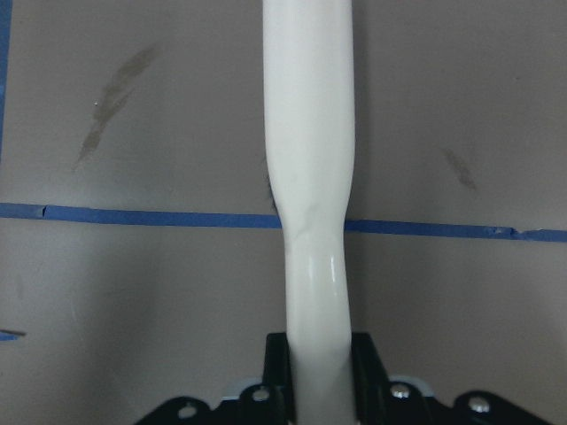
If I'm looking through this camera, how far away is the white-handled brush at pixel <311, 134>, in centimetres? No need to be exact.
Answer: Estimated at 17 cm.
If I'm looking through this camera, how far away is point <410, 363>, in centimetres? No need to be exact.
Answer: Estimated at 32 cm.
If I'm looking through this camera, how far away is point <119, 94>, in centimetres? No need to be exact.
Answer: Estimated at 29 cm.
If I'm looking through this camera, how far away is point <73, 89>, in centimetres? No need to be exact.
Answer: Estimated at 29 cm.
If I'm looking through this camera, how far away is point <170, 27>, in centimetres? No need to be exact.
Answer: Estimated at 30 cm.
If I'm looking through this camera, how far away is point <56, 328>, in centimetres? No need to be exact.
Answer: Estimated at 29 cm.
